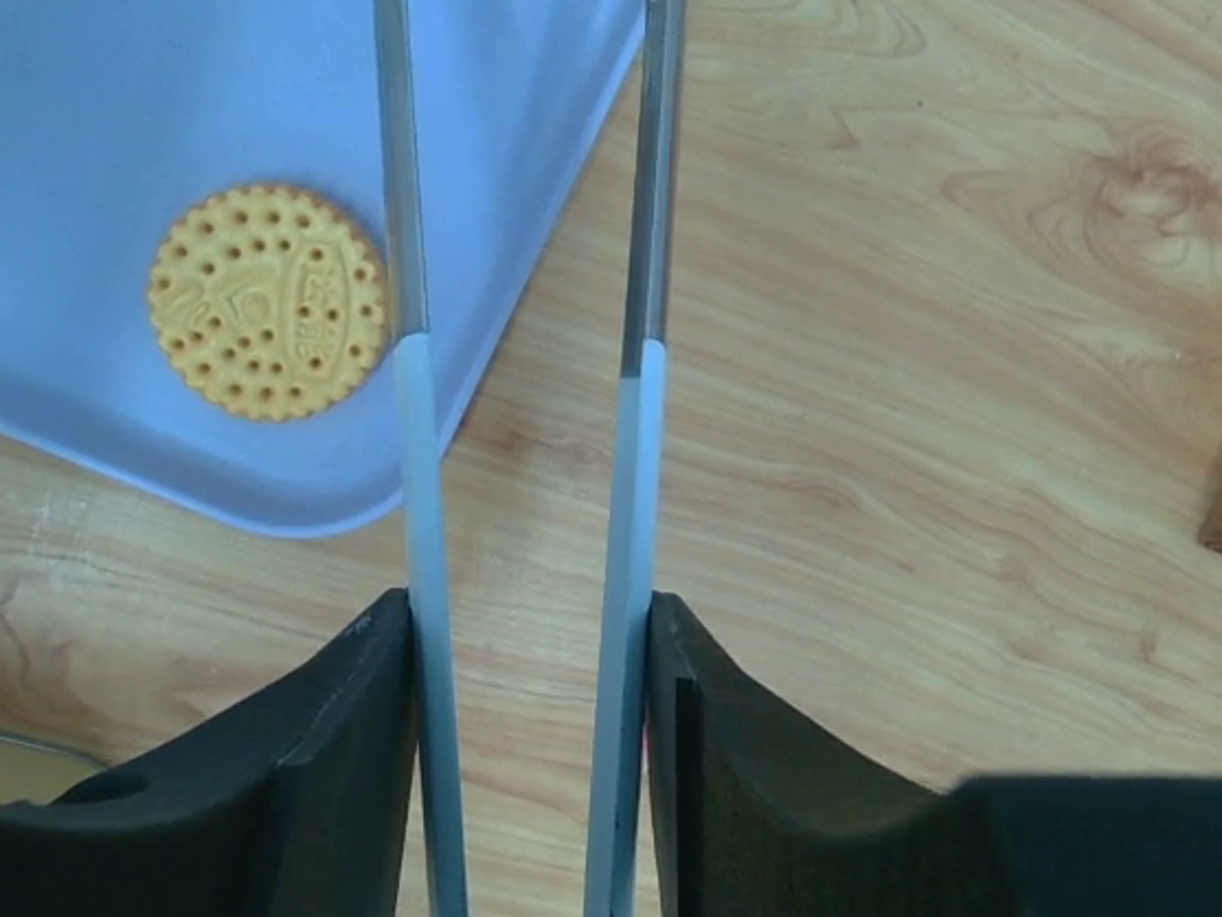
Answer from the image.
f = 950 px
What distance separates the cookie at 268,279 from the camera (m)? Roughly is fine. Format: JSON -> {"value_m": 0.19}
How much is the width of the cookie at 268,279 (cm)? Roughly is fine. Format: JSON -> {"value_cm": 5}
